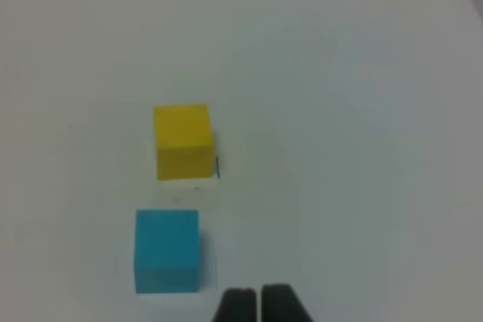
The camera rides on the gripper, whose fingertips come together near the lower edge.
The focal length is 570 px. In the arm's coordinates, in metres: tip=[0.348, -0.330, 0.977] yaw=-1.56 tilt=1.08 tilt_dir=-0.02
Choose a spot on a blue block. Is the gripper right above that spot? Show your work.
Blue block: at (166, 249)
Going straight down, the gripper lands: below the picture
Error right in the picture ≈ -0.034 m
Error up in the picture ≈ 0.133 m
Picture right, in the arm's axes = (cos(yaw), sin(yaw)) = (cos(-1.56), sin(-1.56)) = (0.011, -1.000)
Picture up, in the arm's axes = (-sin(yaw), cos(yaw)) = (1.000, 0.011)
Move = error right · picture right + error up · picture up = -0.034 · (0.011, -1.000) + 0.133 · (1.000, 0.011) = (0.133, 0.035) m
New position = tip + move = (0.348, -0.330) + (0.133, 0.035) = (0.481, -0.295) m
Distance to move = √(0.133² + 0.035²) = 0.138 m
Lined up (within 0.02 m)? 0.138 ≥ 0.02, so no
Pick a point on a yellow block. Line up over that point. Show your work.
Yellow block: at (182, 139)
Going straight down, the gripper lands: below the picture
Error right in the picture ≈ -0.028 m
Error up in the picture ≈ 0.220 m
Picture right, in the arm's axes = (cos(yaw), sin(yaw)) = (cos(-1.56), sin(-1.56)) = (0.011, -1.000)
Picture up, in the arm's axes = (-sin(yaw), cos(yaw)) = (1.000, 0.011)
Move = error right · picture right + error up · picture up = -0.028 · (0.011, -1.000) + 0.220 · (1.000, 0.011) = (0.220, 0.030) m
New position = tip + move = (0.348, -0.330) + (0.220, 0.030) = (0.568, -0.300) m
Distance to move = √(0.220² + 0.030²) = 0.222 m
Lined up before moving (within 0.02 m)? 0.222 ≥ 0.02, so no
